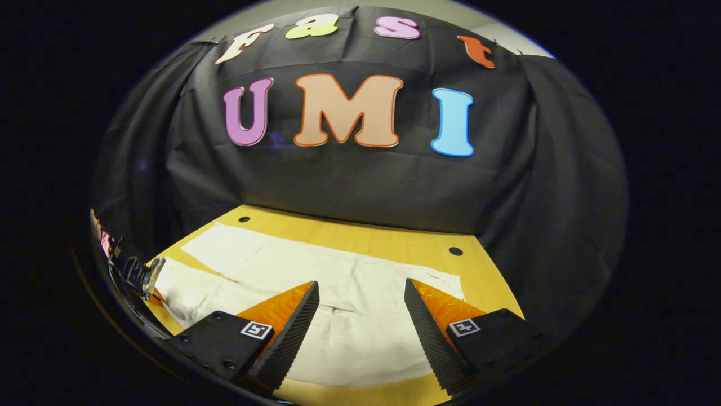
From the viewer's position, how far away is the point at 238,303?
0.940ft

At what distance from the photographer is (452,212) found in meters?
0.606

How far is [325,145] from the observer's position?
1.783 feet

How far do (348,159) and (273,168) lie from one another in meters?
0.286

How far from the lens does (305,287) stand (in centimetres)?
13.1

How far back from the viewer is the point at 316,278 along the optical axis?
1.319 ft

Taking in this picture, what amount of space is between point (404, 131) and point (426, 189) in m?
0.230

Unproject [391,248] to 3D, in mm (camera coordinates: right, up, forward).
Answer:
(94, -143, 542)

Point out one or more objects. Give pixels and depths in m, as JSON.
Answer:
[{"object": "trousers", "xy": [349, 304], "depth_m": 0.336}]

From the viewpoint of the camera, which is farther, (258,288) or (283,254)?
(283,254)

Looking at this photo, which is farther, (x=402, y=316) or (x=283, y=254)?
(x=283, y=254)

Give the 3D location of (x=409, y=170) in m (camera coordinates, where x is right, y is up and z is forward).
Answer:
(0.154, 0.137, 0.557)

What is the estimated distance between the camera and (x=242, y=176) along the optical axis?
0.621 m

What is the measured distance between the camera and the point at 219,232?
50.6cm

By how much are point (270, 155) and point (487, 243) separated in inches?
38.20

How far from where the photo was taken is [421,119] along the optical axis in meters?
0.478

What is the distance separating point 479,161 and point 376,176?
0.367 metres

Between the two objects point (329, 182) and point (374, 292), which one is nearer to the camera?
point (374, 292)
